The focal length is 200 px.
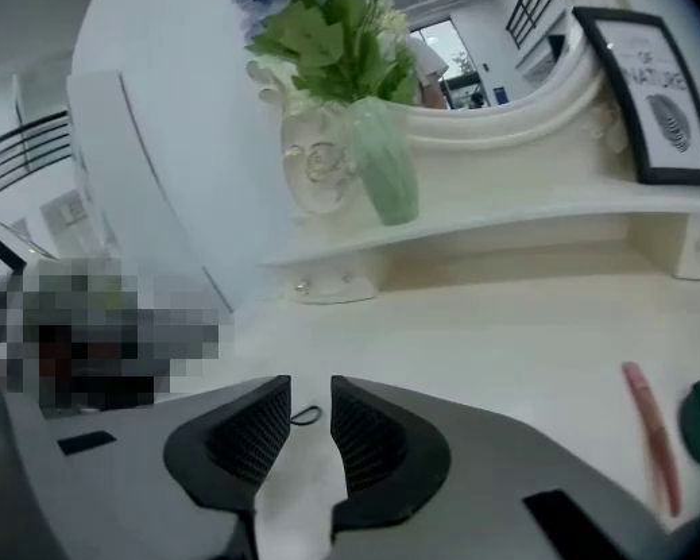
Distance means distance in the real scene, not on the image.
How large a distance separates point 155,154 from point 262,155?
57.9cm

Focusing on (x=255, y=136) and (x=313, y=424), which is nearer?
(x=313, y=424)

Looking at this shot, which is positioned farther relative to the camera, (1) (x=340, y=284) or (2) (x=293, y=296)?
(2) (x=293, y=296)

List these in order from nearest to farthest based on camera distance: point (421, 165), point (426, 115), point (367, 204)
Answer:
point (426, 115), point (421, 165), point (367, 204)

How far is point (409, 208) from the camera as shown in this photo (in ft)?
0.65

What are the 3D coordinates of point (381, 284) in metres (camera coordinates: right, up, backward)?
(0.043, -0.006, -0.286)

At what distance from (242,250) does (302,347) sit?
47.6 cm

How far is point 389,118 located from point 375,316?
0.682ft

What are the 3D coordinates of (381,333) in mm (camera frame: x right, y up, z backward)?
(33, -57, -214)

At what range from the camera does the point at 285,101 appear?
254mm

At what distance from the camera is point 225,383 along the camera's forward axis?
207 mm

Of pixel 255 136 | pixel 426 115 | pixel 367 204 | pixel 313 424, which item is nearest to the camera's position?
pixel 313 424

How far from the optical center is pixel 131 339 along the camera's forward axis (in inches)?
3.12

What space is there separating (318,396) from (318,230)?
282 mm

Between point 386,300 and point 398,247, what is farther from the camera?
point 398,247

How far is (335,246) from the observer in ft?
0.75

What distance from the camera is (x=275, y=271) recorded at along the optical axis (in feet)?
1.00

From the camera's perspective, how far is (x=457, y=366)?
15.2 cm

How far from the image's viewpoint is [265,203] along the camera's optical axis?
1.453 feet

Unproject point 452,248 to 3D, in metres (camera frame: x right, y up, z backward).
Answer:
(0.156, 0.046, -0.298)

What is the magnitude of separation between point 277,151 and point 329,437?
0.46m

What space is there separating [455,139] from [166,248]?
92.9 cm

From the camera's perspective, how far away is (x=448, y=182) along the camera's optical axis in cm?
25.2
